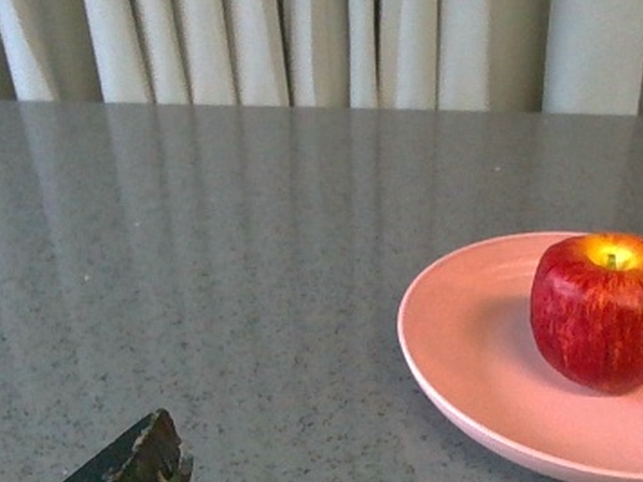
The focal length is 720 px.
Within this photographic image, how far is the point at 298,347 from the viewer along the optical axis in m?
0.374

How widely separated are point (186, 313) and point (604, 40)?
19.17 inches

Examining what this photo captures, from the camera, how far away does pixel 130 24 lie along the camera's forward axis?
2.394 feet

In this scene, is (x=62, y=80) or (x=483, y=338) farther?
(x=62, y=80)

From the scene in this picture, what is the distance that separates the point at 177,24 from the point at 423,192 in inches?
12.90

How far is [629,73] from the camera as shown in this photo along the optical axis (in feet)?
2.231

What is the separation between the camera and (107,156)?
0.636 m

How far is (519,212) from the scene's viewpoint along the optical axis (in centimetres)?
51.4

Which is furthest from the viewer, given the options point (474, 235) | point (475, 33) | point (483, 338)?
point (475, 33)

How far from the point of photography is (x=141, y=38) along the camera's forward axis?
74.0 centimetres

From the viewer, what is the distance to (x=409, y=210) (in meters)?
0.519

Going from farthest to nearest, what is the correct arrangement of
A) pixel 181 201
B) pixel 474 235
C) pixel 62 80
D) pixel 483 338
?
pixel 62 80 > pixel 181 201 > pixel 474 235 > pixel 483 338

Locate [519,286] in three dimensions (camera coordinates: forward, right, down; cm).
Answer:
(40.0, 11.2, 2.6)

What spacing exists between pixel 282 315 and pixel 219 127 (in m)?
0.333

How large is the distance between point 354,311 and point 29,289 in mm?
191

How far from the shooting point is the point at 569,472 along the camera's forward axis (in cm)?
25.6

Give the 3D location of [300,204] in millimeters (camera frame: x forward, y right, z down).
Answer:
(534, -14, -26)

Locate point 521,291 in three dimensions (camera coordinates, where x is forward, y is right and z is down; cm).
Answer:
(39.7, 11.3, 2.9)

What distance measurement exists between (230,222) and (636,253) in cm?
28.6

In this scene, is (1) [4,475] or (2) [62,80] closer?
(1) [4,475]

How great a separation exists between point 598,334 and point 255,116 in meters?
0.495

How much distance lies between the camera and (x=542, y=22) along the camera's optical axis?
2.296 feet

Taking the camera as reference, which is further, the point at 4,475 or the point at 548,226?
the point at 548,226
